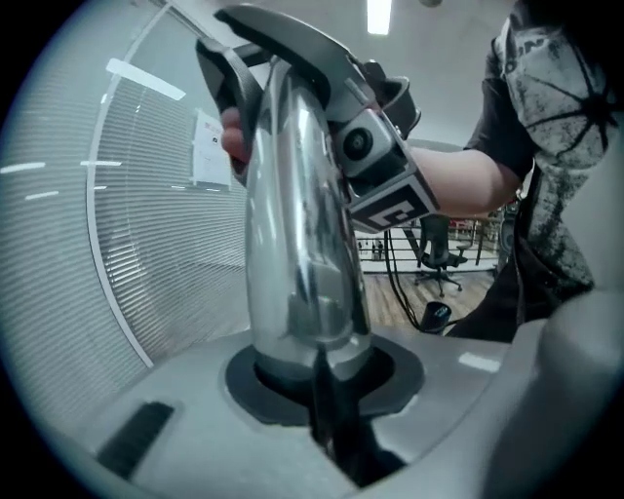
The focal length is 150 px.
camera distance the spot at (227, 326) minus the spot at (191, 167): 12.7 inches
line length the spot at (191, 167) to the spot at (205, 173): 4.0 inches
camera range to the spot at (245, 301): 46.0 inches
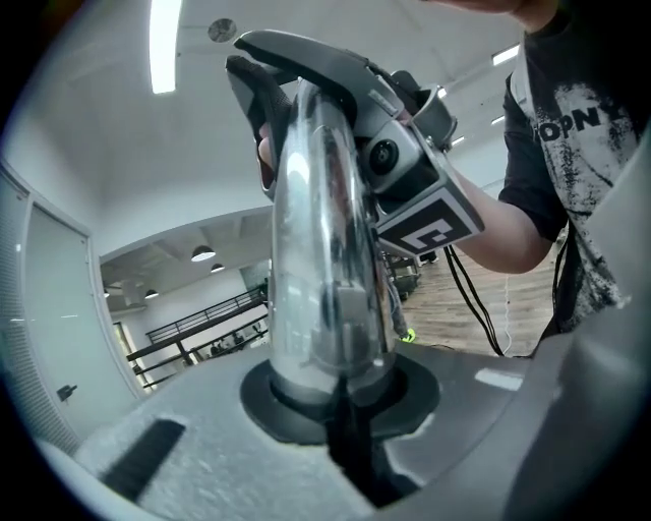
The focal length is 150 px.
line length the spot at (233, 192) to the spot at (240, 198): 5.3 inches
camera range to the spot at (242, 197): 72.2 inches
